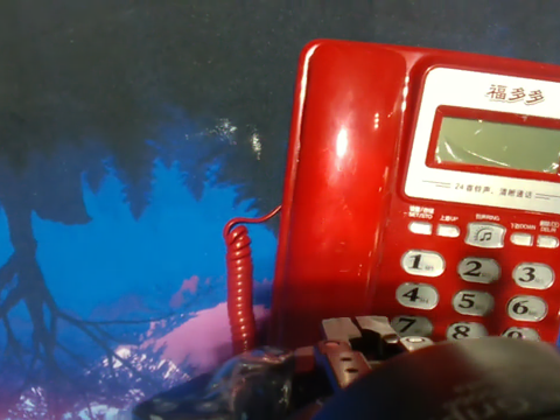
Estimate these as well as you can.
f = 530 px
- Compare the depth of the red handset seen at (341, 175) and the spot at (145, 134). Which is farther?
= spot at (145, 134)
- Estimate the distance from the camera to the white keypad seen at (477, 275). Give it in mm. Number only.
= 291
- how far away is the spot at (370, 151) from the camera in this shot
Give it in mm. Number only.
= 280
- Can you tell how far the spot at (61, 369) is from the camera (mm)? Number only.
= 322
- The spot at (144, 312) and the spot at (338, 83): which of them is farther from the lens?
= spot at (144, 312)
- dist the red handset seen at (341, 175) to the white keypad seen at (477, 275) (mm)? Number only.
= 93
